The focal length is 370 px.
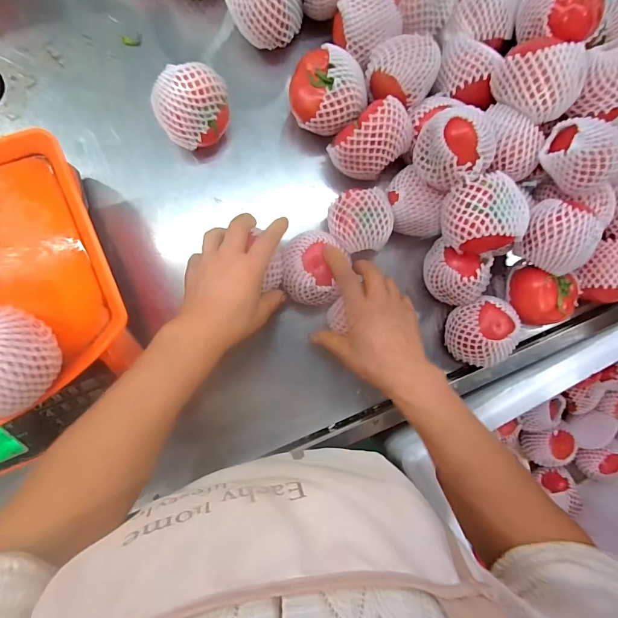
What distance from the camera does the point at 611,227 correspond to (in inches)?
18.22

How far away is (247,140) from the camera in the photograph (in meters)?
0.468

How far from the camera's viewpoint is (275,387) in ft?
1.616

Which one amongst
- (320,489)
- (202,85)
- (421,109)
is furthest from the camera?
(421,109)

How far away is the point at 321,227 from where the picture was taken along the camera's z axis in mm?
463

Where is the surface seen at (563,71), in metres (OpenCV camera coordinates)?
(0.249, -0.233, 0.366)

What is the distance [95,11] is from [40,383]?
44.1 centimetres

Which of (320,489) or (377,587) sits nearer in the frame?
(377,587)

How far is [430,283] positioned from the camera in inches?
18.02

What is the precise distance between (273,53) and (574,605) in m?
0.589

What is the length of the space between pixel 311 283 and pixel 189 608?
29.5 centimetres

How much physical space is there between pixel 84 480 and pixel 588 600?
1.154 feet

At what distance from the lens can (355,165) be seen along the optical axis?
0.430 metres

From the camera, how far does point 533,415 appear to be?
0.625 m

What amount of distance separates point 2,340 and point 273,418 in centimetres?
30.7

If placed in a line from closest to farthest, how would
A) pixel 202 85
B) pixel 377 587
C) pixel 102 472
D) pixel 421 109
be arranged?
pixel 377 587 < pixel 102 472 < pixel 202 85 < pixel 421 109

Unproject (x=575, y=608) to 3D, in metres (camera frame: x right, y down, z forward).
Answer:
(0.161, 0.180, 0.225)

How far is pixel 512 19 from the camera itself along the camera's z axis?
17.14 inches

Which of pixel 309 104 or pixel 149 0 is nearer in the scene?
pixel 309 104

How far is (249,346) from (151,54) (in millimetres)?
383

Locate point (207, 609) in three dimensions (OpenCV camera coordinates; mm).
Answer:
(-48, 142, 177)

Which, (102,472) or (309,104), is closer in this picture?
(102,472)

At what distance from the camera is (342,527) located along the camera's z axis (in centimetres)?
21.8
